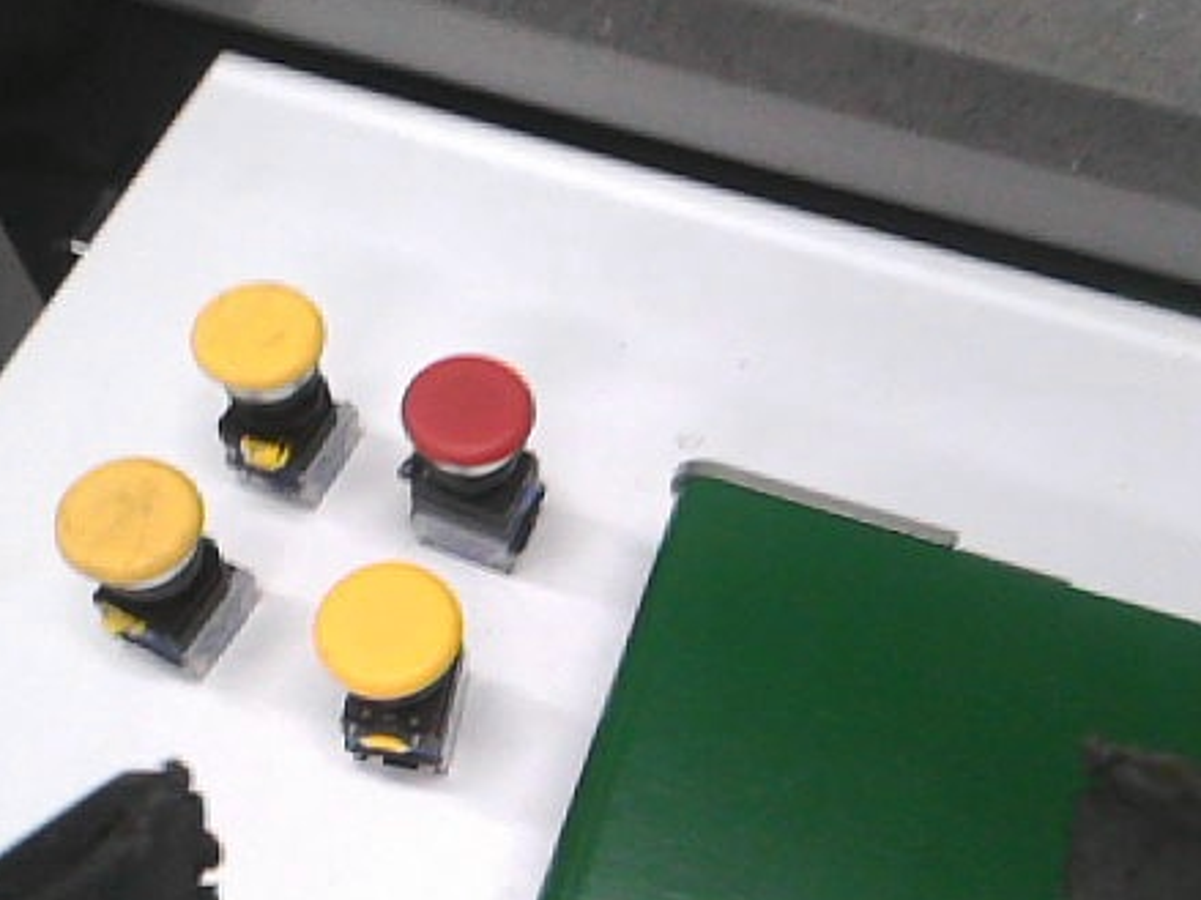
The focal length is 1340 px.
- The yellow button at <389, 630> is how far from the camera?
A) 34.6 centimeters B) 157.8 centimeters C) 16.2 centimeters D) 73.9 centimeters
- A) 34.6 centimeters
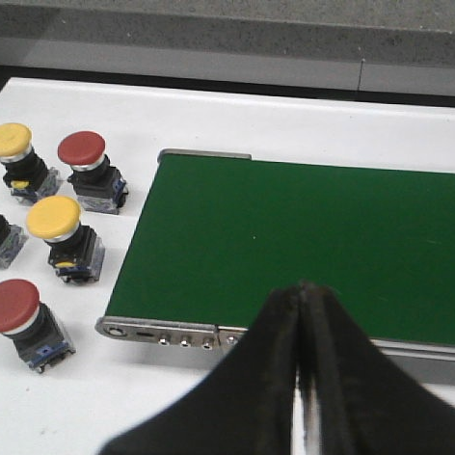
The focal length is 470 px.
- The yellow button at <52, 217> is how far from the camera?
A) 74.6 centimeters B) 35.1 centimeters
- B) 35.1 centimeters
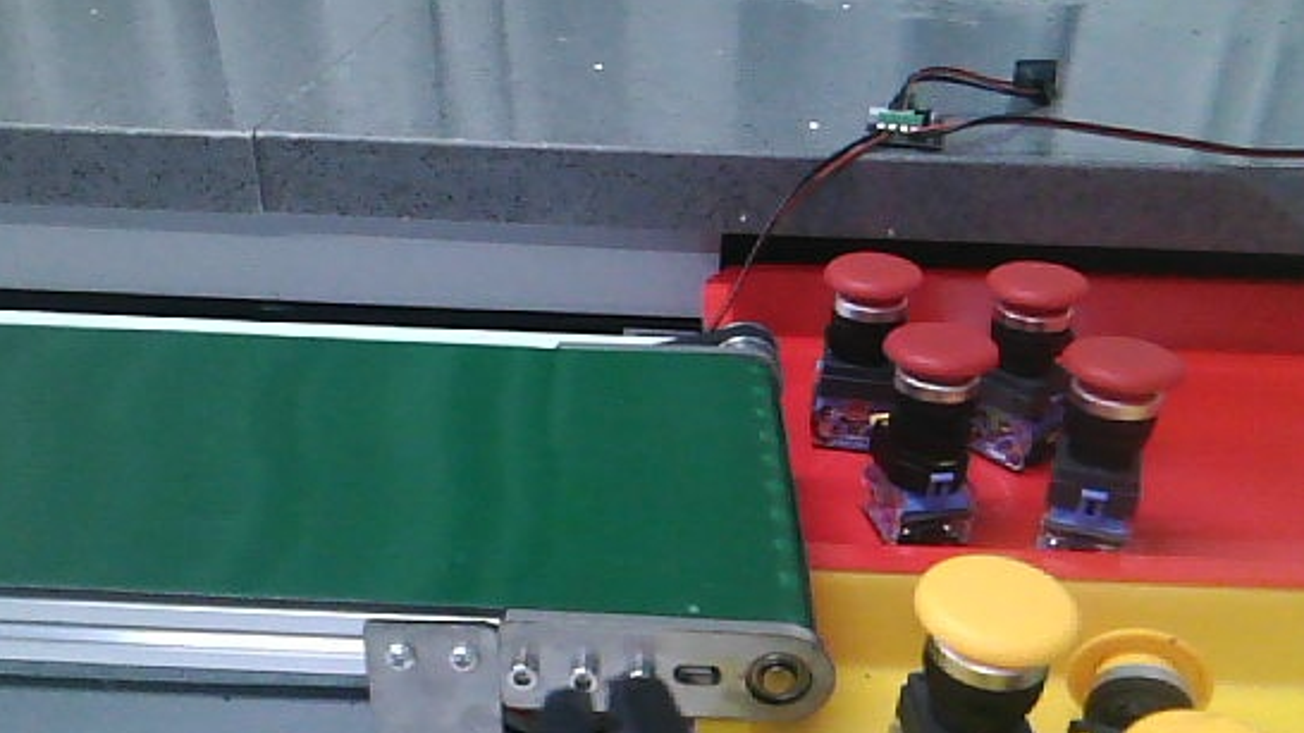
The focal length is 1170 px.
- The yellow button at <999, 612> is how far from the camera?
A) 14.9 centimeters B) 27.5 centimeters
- B) 27.5 centimeters
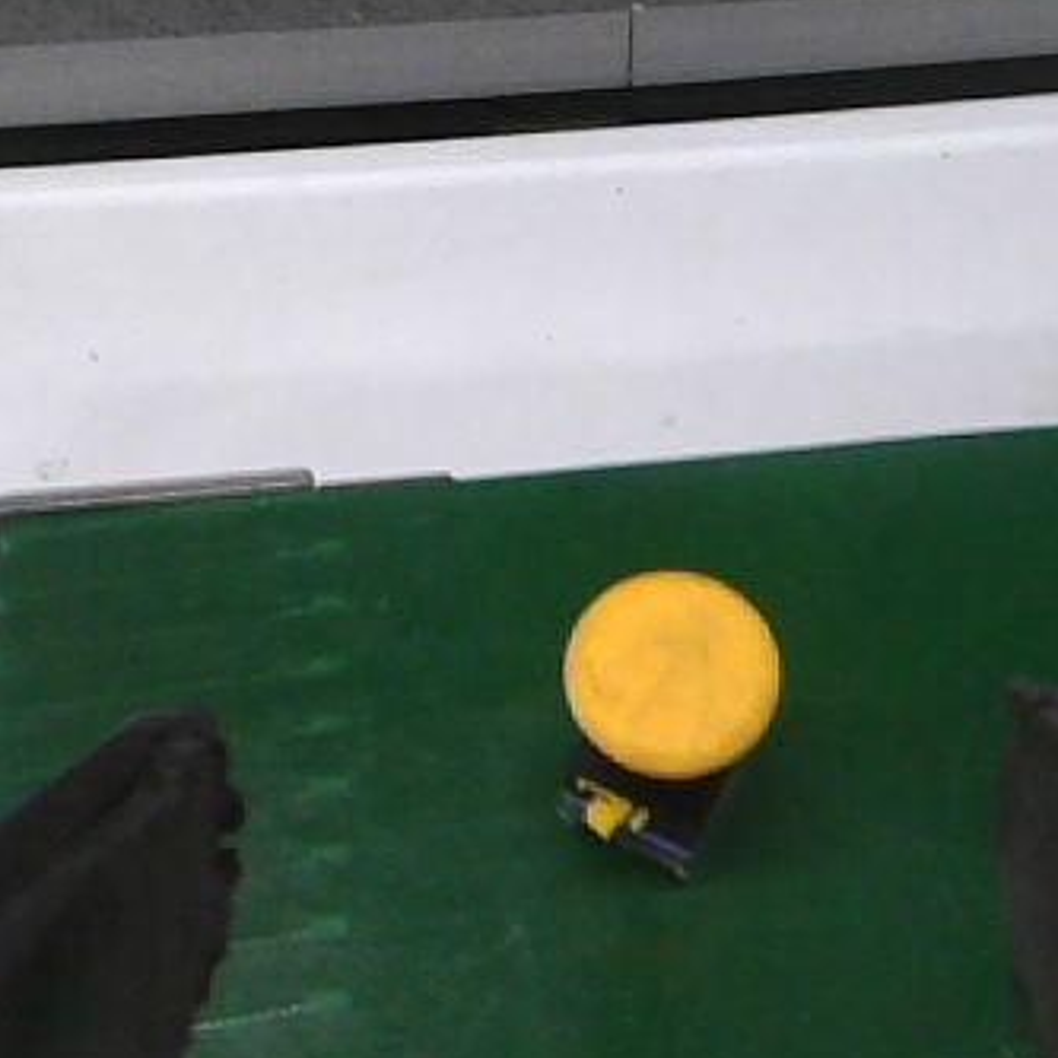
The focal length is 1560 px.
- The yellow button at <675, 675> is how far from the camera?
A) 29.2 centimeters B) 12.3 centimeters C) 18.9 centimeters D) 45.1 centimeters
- A) 29.2 centimeters
